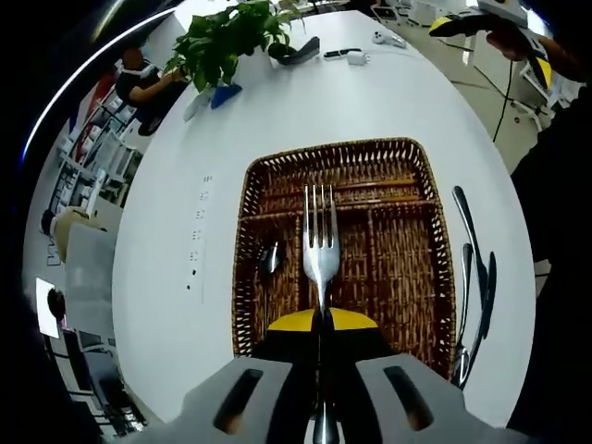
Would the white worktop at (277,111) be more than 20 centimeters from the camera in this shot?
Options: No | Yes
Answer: Yes
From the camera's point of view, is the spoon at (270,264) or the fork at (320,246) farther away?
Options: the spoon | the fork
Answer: the spoon
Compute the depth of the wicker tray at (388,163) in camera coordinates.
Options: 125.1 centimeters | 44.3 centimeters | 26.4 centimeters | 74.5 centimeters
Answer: 26.4 centimeters
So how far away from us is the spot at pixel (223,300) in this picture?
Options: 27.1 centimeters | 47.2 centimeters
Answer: 27.1 centimeters
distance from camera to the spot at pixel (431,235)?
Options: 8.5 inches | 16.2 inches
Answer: 8.5 inches
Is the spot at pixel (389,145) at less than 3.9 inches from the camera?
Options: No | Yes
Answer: No
